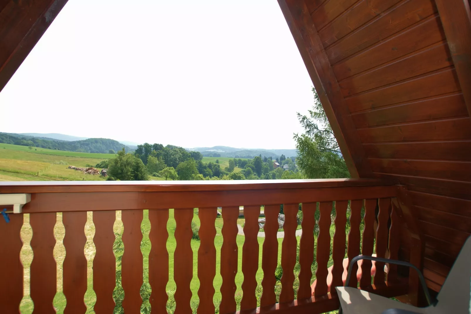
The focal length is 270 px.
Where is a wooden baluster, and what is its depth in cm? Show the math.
Location: (250, 257)
Endpoints: (247, 309), (252, 206)
Size in the image = sqrt((252 - 247)^2 + (309 - 206)^2) = 103 px
Physical size ≈ 62.4 cm
Distance from the camera = focal length * physical size / size in the image = 270 * 62.4 / 103 = 163.6 cm
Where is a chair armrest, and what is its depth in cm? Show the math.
Location: (391, 262)
Endpoints: (352, 260), (425, 281)
Size in the image = sqrt((425 - 352)^2 + (281 - 260)^2) = 76 px
Physical size ≈ 42.6 cm
Distance from the camera = focal length * physical size / size in the image = 270 * 42.6 / 76 = 151.3 cm
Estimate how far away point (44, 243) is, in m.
1.330
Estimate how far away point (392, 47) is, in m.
1.443
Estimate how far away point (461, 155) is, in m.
1.500
